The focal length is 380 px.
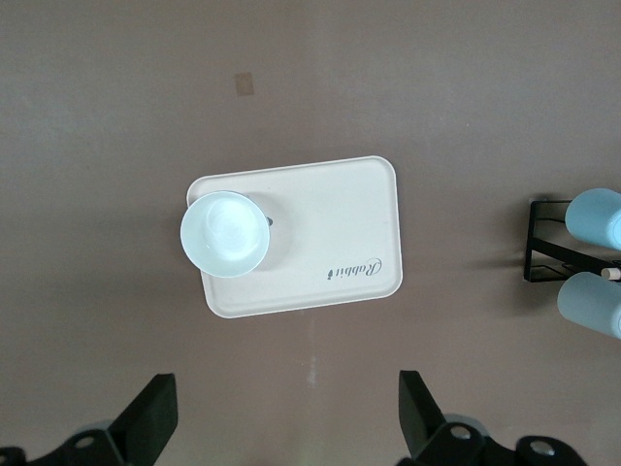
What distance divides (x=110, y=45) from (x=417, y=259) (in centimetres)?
53.7

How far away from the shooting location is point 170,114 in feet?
1.729

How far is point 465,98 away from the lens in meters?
0.546

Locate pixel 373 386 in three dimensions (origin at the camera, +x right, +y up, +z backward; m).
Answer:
(0.102, -0.255, -0.640)

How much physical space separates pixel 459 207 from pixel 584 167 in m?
0.205

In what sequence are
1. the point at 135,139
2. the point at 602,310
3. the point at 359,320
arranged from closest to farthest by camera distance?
the point at 602,310 → the point at 135,139 → the point at 359,320

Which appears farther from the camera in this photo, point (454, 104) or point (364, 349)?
point (364, 349)

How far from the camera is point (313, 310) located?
603 mm

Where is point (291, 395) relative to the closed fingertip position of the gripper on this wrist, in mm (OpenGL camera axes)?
(-27, -206, -470)

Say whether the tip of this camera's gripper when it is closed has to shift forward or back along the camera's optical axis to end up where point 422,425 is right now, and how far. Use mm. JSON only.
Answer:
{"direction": "back", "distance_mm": 48}

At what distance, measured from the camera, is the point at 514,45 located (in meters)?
0.534

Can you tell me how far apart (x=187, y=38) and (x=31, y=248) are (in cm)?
38.3

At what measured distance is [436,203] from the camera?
1.894 ft

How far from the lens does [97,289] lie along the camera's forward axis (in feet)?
1.887

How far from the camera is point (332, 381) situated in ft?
2.075

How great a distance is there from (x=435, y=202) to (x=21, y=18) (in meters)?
0.620

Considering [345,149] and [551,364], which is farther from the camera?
[551,364]

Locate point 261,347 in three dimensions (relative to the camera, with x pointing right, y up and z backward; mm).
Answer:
(-85, -179, -611)

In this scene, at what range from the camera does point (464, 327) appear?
0.626 m

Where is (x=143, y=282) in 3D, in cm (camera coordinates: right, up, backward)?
(-26.3, -7.0, -57.7)

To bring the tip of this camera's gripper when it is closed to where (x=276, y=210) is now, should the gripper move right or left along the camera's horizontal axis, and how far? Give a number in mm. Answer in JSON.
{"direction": "left", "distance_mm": 46}

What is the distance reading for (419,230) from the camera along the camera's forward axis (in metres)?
0.585

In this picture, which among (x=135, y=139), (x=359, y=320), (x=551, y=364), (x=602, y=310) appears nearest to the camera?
(x=602, y=310)

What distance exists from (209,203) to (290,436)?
0.428 meters

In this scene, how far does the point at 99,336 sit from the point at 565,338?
0.775m

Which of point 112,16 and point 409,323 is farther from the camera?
point 409,323

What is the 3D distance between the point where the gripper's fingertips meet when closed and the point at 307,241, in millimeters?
416
